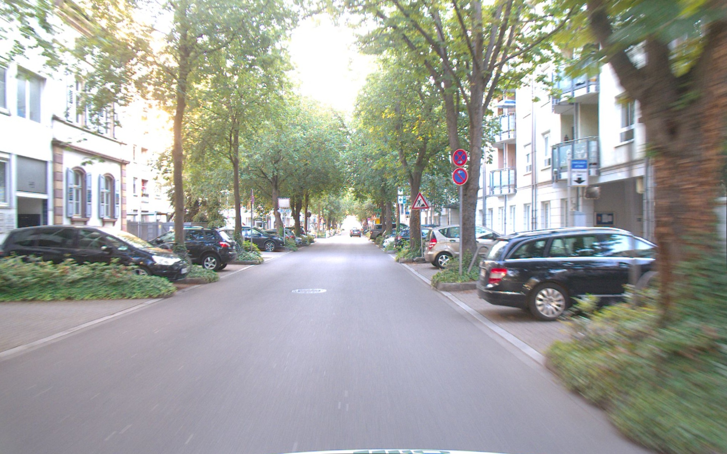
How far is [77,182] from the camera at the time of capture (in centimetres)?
2503

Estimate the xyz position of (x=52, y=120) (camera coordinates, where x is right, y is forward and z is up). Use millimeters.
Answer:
(-11627, 22387, 3585)

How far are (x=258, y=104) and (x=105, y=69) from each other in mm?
12127

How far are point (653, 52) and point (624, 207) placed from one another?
66.2ft

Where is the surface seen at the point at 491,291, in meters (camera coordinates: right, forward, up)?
(2.07, 10.40, -1.11)

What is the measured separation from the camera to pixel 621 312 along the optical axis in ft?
18.9

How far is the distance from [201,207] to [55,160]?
1322 inches

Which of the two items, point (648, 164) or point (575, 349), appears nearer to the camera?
point (575, 349)

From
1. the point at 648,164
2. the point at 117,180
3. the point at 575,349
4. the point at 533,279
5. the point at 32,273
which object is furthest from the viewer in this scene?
the point at 117,180

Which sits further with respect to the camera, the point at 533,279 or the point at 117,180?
the point at 117,180

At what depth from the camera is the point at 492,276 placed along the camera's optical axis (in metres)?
10.4

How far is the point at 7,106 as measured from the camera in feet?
64.6

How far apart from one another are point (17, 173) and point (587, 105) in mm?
20380

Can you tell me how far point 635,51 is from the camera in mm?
5573

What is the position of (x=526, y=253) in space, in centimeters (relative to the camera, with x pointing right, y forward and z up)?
(263, 1019, -49)

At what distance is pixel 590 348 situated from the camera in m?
6.13

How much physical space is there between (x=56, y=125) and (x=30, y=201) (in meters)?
2.80

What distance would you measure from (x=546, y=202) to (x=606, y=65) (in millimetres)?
23850

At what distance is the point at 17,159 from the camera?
20172 millimetres

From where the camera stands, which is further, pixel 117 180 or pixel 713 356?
pixel 117 180

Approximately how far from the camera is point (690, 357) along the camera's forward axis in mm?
4770

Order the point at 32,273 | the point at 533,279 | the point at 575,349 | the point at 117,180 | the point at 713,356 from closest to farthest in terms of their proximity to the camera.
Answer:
the point at 713,356 → the point at 575,349 → the point at 533,279 → the point at 32,273 → the point at 117,180

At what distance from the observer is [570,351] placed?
635 centimetres
